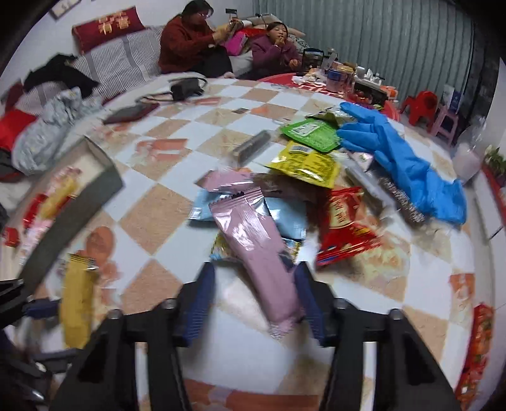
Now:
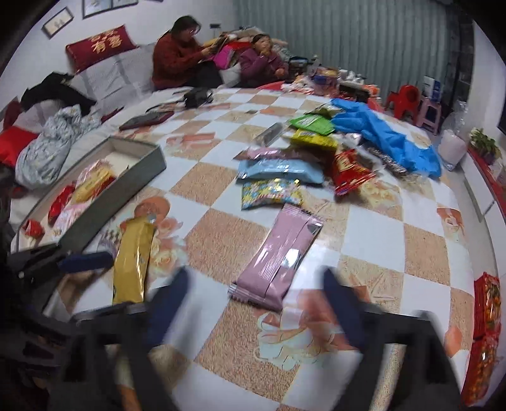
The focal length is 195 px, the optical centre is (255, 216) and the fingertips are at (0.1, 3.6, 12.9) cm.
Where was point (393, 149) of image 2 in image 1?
[412, 183]
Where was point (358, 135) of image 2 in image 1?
[369, 156]
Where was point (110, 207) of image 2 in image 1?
[65, 233]
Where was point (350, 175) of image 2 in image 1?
[343, 238]
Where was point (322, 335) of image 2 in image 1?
out of view
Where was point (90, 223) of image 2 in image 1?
[47, 250]
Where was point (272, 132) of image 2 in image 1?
[254, 145]
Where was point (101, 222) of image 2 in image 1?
[58, 248]
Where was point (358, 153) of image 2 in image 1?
[366, 190]
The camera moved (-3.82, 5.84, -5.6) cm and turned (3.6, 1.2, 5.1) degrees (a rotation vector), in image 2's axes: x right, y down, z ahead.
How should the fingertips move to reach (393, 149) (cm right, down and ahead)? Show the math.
Same point in image 1: (412, 183)
Lens distortion: too large to triangulate
Estimated depth ≈ 22.0 cm
Right of the camera ≈ 20.2 cm
Down from the camera ≈ -9.8 cm
From the fingertips = (right, down, depth) - fingertips = (20.2, -9.8, 22.0) - (0.1, 3.6, 12.9) = (20.1, -13.4, 9.1) cm
Is that point where the fingertips would close? no
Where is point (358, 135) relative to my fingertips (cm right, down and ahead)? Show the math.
Same point in image 1: (369, 156)
Lens distortion: too large to triangulate
Estimated depth ≈ 26.0 cm
Right of the camera ≈ 16.5 cm
Down from the camera ≈ -12.9 cm
From the fingertips = (right, down, depth) - fingertips = (16.5, -12.9, 26.0) - (0.1, 3.6, 12.9) = (16.4, -16.5, 13.1) cm
Is that point where the fingertips would close? no
